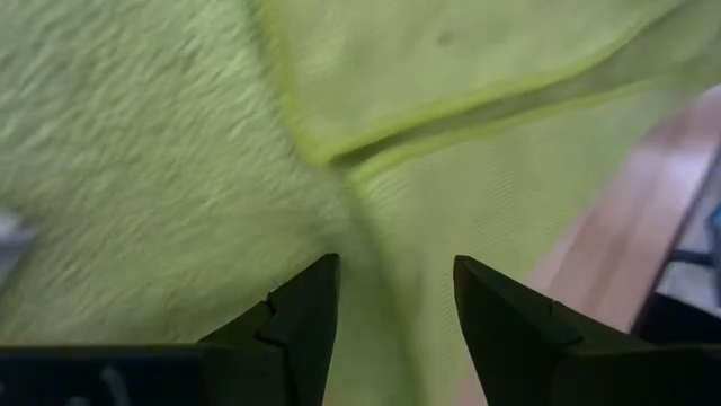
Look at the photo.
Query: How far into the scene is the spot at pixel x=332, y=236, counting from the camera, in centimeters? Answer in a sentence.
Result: Measured from the camera, the spot at pixel x=332, y=236 is 10.9 centimeters away.
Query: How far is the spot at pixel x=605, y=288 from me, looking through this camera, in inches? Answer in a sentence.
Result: From where the picture was taken, the spot at pixel x=605, y=288 is about 9.1 inches away.
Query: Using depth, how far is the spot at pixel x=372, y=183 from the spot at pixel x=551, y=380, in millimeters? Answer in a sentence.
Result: distance from the spot at pixel x=372, y=183 to the spot at pixel x=551, y=380 is roughly 67 millimeters
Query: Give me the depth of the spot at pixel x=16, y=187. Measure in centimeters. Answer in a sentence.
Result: The camera sees the spot at pixel x=16, y=187 at a depth of 6.8 centimeters.
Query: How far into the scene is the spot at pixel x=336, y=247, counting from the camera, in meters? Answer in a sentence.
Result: The spot at pixel x=336, y=247 appears at a camera distance of 0.111 meters.
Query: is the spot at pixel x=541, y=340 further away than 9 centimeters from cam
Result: no
